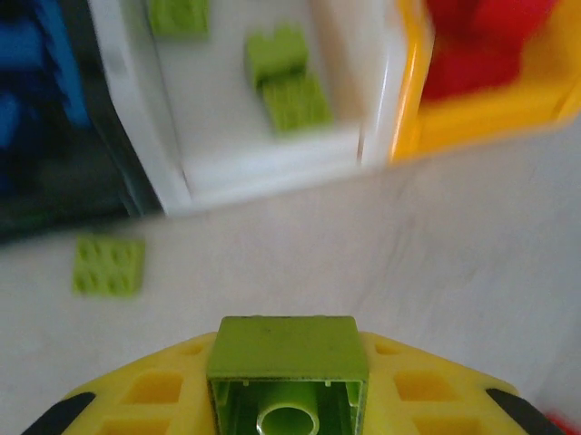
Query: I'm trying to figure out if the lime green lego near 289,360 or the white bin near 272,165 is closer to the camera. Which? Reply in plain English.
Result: The lime green lego, I think.
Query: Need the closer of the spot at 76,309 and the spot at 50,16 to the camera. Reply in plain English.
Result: The spot at 50,16 is the nearer one.
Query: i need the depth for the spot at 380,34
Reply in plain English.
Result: Roughly 14.8 cm.
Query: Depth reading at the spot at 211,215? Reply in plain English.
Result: It's about 21.5 cm away.
